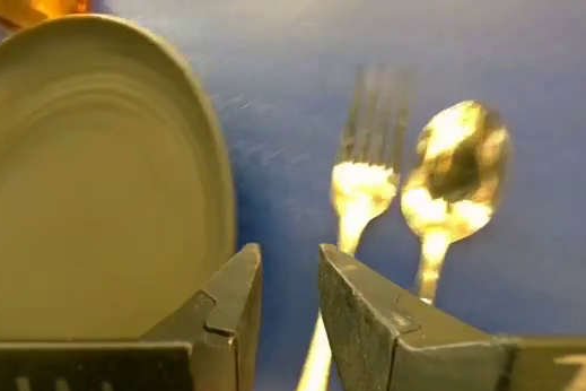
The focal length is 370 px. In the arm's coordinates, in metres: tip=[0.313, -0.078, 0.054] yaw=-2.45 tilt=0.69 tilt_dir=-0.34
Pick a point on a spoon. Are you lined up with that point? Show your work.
Spoon: at (457, 169)
Going straight down, the gripper lands at: (343, 273)
Offset right in the image ≈ 0.051 m
Offset up in the image ≈ 0.041 m
Image right, in the arm's axes = (cos(yaw), sin(yaw)) = (cos(-2.45), sin(-2.45)) = (-0.770, -0.638)
Image up, in the arm's axes = (-sin(yaw), cos(yaw)) = (0.638, -0.770)
Move = offset right × image right + offset up × image up = 0.051 × (-0.770, -0.638) + 0.041 × (0.638, -0.770) = (-0.013, -0.064) m
New position = tip + move = (0.313, -0.078) + (-0.013, -0.064) = (0.300, -0.142) m
Distance to move = √((-0.013)² + (-0.064)²) = 0.065 m
Lined up (within 0.02 m)? 0.065 ≥ 0.02, so no
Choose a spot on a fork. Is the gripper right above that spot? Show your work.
Fork: at (366, 169)
Going straight down, the gripper lands at: (343, 273)
Offset right in the image ≈ 0.013 m
Offset up in the image ≈ 0.047 m
Image right, in the arm's axes = (cos(yaw), sin(yaw)) = (cos(-2.45), sin(-2.45)) = (-0.770, -0.638)
Image up, in the arm's axes = (-sin(yaw), cos(yaw)) = (0.638, -0.770)
Move = offset right × image right + offset up × image up = 0.013 × (-0.770, -0.638) + 0.047 × (0.638, -0.770) = (0.020, -0.044) m
New position = tip + move = (0.313, -0.078) + (0.020, -0.044) = (0.333, -0.122) m
Distance to move = √(0.020² + (-0.044)²) = 0.048 m
Lined up (within 0.02 m)? 0.048 ≥ 0.02, so no
